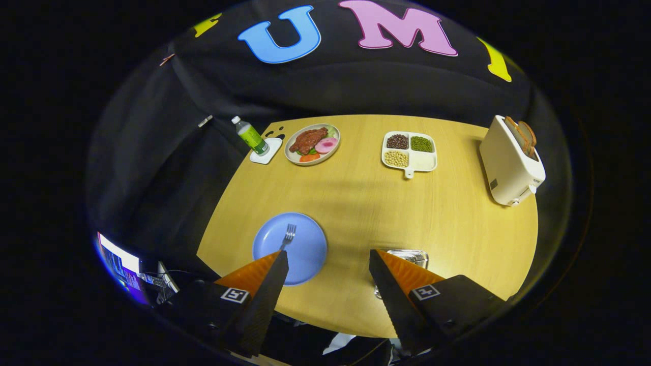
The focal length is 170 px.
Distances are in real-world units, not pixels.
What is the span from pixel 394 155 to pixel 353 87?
13.77 inches

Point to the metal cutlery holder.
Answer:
(409, 258)

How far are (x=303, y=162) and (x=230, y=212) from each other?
334mm

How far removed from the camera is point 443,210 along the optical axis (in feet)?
1.043

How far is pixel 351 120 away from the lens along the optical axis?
594 mm

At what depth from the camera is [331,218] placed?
399mm

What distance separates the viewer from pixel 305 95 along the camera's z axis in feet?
1.945

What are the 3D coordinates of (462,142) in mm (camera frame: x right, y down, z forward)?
(428, -174, 388)

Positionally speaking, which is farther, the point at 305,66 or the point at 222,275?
the point at 305,66

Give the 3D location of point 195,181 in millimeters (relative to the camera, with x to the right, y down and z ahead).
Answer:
(-750, -55, 708)

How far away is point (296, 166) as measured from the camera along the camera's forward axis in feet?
1.739

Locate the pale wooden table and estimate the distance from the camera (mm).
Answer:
(366,203), 392 mm

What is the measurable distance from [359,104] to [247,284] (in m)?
0.701

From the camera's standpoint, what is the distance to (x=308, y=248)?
36.3cm

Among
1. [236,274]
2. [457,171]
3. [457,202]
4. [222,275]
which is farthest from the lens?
[222,275]

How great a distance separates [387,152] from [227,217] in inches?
22.91

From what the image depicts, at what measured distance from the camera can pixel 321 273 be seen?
331 millimetres

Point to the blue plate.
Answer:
(289, 248)

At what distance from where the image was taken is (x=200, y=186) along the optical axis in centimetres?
74.0

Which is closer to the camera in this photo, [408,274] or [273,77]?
[408,274]
